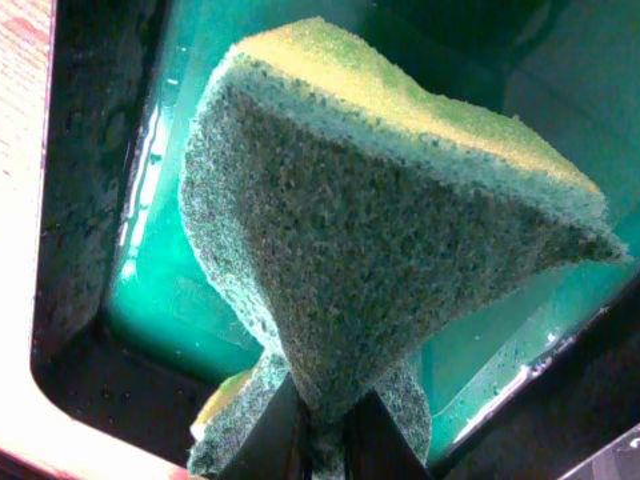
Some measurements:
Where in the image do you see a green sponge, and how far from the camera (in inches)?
(362, 254), 2.6 inches

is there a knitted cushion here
No

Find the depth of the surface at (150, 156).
Approximately 5.8 inches

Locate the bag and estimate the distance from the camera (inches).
No bag visible

